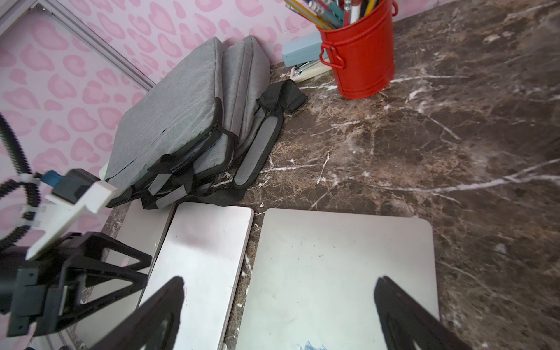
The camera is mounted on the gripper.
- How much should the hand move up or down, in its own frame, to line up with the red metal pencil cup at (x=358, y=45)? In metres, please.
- It's 0.116 metres up.
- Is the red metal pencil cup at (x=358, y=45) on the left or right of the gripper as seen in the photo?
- Confirmed: right.
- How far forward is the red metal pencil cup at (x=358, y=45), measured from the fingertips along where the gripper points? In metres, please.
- I'd say 0.239 metres.
